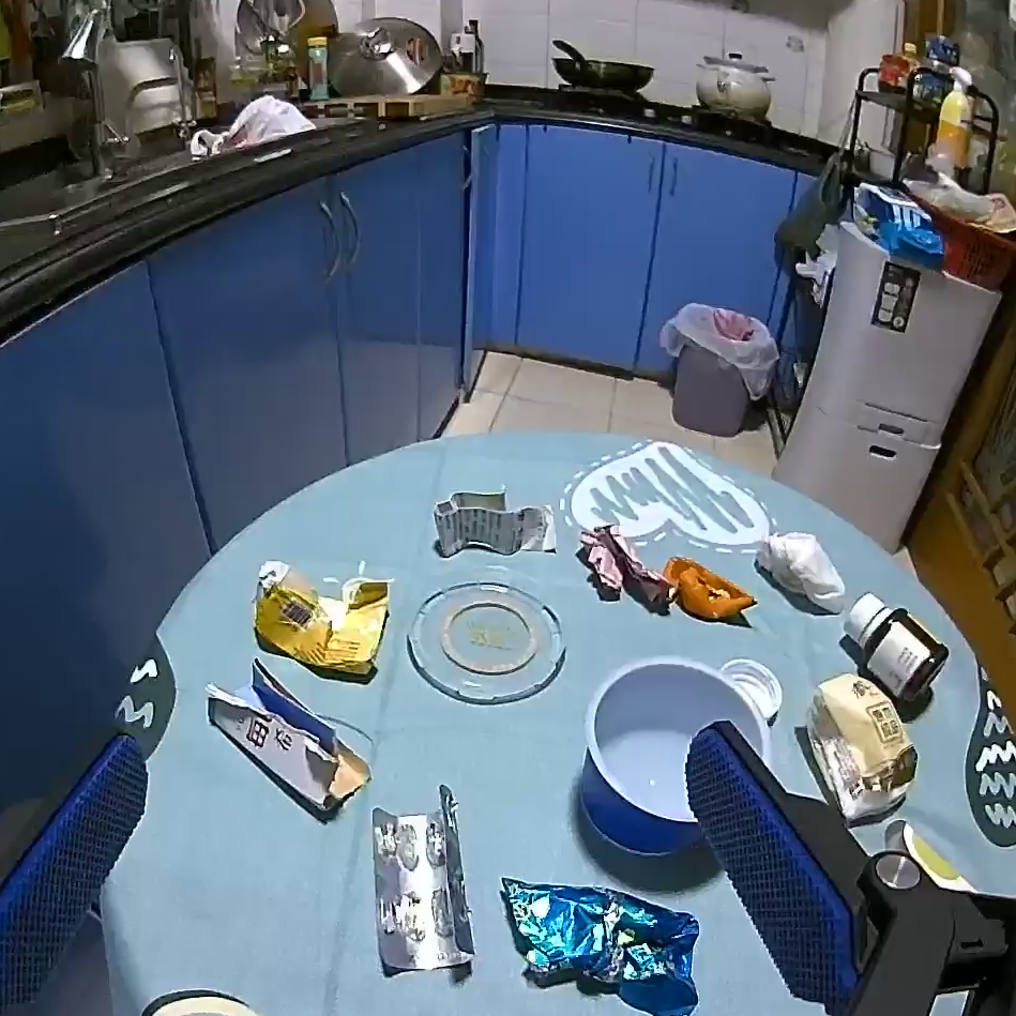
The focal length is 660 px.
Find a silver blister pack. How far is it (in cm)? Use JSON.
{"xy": [418, 879], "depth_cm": 26.3}
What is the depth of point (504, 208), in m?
1.651
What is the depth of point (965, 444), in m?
1.052
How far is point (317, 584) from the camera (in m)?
0.402
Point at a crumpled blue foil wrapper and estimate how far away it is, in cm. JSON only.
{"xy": [599, 938], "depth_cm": 22.5}
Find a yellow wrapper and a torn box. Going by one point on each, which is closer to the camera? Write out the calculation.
Yellow wrapper: pixel (321, 622), depth ≈ 35.4 cm
Torn box: pixel (289, 744), depth ≈ 29.2 cm
Depths: 29.2 < 35.4
Closer to the camera: torn box
